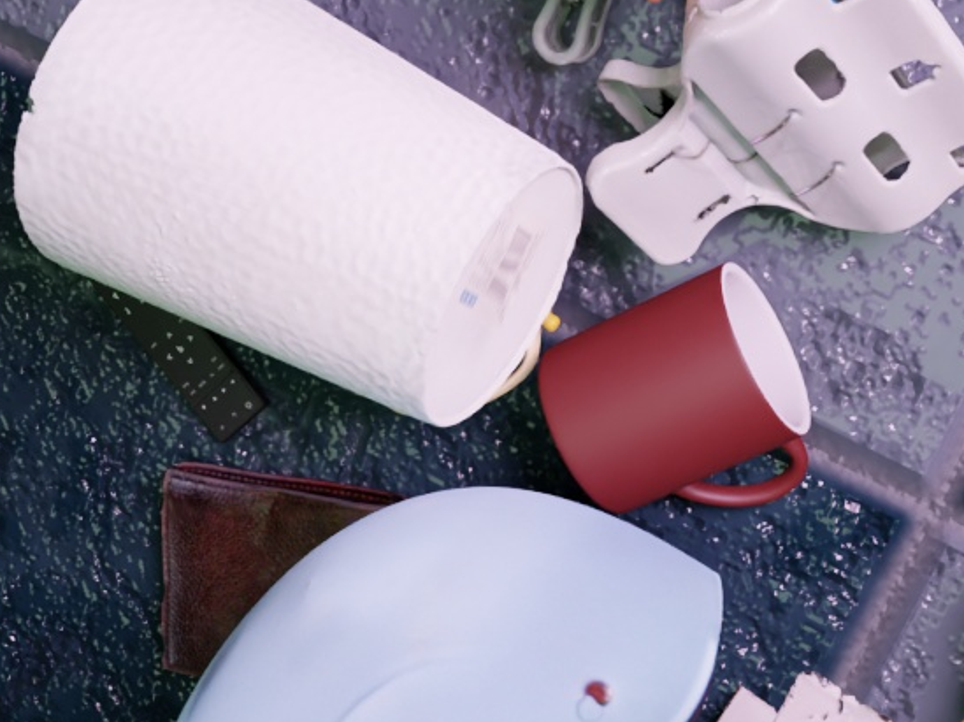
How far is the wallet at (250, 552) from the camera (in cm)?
72.1
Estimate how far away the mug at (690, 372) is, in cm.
64.1
